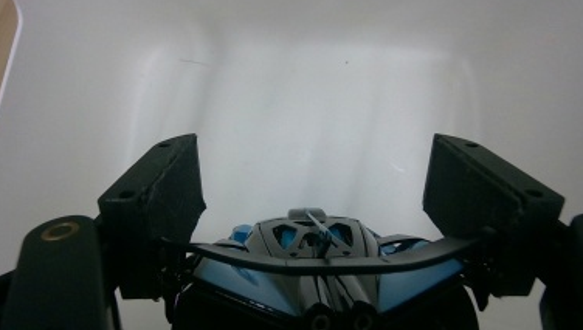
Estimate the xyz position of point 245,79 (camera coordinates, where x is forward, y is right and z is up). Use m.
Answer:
(0.241, -0.032, 0.061)

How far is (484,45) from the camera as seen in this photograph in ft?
0.776

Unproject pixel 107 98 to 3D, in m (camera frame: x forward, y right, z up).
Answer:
(0.233, -0.127, 0.046)

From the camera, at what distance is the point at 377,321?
6.6 centimetres

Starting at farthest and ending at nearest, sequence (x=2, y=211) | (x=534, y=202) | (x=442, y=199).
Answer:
(x=2, y=211) > (x=442, y=199) > (x=534, y=202)

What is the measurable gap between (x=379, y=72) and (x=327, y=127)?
5.5 cm

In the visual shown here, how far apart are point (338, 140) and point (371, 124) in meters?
0.025

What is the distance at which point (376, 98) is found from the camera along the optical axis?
233mm

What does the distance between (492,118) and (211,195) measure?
0.642ft

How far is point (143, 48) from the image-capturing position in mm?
245

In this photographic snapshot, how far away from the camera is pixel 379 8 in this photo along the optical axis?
0.815 feet

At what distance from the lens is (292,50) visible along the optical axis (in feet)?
0.802

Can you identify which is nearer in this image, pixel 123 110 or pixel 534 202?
pixel 534 202

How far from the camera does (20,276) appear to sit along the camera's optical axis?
0.057 m

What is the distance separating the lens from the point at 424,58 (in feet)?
0.779

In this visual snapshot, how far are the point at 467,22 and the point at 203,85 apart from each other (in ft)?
0.641

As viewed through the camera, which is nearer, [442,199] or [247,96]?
[442,199]
